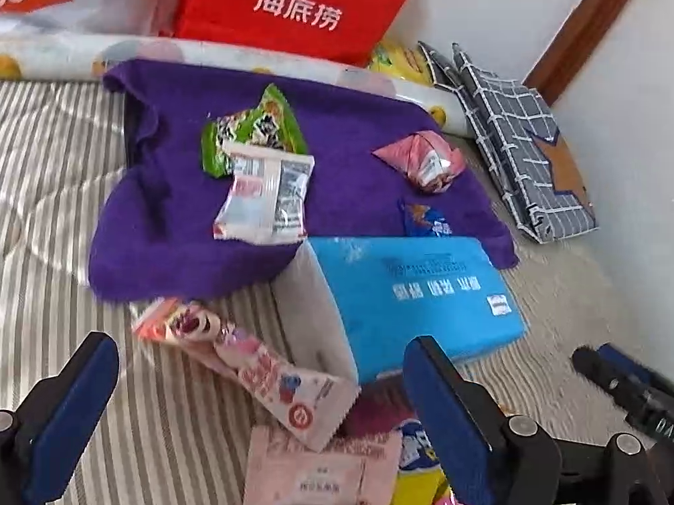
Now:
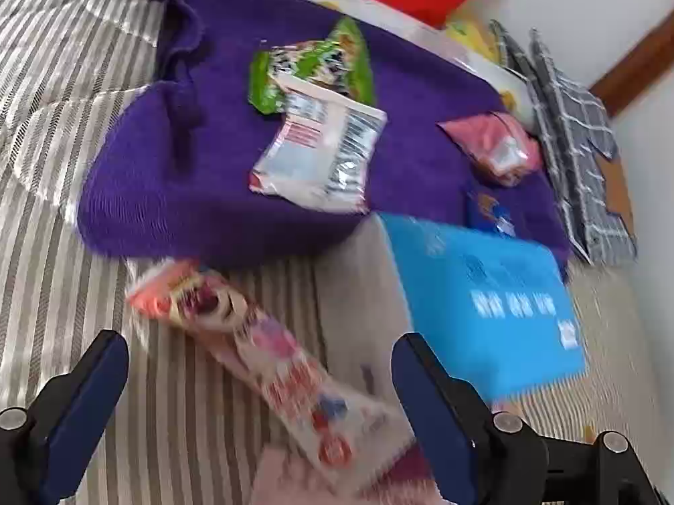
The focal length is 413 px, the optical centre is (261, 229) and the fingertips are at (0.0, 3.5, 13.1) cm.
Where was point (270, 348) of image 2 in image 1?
[241, 348]
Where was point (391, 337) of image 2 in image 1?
[334, 329]
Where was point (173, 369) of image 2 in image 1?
[175, 379]
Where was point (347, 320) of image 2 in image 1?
[299, 322]
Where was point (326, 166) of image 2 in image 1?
[271, 210]
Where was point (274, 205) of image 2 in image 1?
[234, 246]
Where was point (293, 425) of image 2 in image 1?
[266, 401]
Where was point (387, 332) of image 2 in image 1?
[327, 325]
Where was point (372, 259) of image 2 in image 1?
[308, 273]
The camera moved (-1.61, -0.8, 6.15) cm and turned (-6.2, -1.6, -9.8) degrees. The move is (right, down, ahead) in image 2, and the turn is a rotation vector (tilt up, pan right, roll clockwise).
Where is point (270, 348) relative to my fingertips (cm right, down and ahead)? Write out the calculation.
Same point in image 1: (241, 348)
Lens distortion: small
Corrected for the turn = (241, 348) rotated by (6.2, 1.6, 9.8) degrees = (237, 297)
Parallax in y = 297 − 348 = -51 px
Pixels from centre = 297 − 229 = 68 px
Depth = (focal length × move down − pixels from centre × move ahead) ÷ parallax = (413 × (-0.8) − 68 × 6.15) ÷ (-51) = (-330.4 − 418.2) ÷ (-51) = -748.6 ÷ (-51) = 14.7 cm
Right of the camera ≈ 0.3 cm
Down from the camera ≈ 4.4 cm
Offset = (right, down, depth) − fingertips = (0.3, 4.4, 14.7) − (0.0, 3.5, 13.1) = (0.3, 0.9, 1.6) cm
Would the fingertips close on that exact spot? maybe
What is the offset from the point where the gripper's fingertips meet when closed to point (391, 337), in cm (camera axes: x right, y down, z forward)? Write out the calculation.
Same point in image 1: (334, 329)
Lens distortion: too large to triangulate
Estimated depth ≈ 14.8 cm
Right of the camera ≈ 4.9 cm
Down from the camera ≈ 4.1 cm
Offset = (right, down, depth) − fingertips = (4.9, 4.1, 14.8) − (0.0, 3.5, 13.1) = (4.9, 0.6, 1.7) cm
Would the fingertips close on that exact spot? maybe
